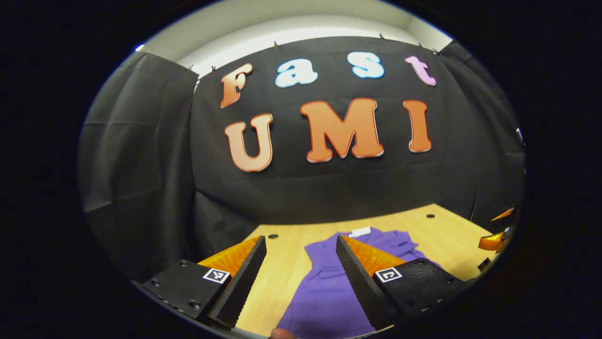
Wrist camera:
the spot at pixel (346, 163) depth ... 0.712 m
distance between the spot at pixel (401, 165) and the spot at pixel (362, 85) ... 0.520 m
d_depth(the spot at pixel (231, 180), the spot at pixel (401, 165)) ... 0.196 m
the spot at pixel (335, 205) depth estimate ... 0.771 m
camera depth of the spot at pixel (225, 197) ... 0.880 m
direct distance the spot at pixel (231, 180)–the spot at pixel (225, 197) ... 0.147 m
depth reading for the spot at pixel (362, 85) ... 0.614 m
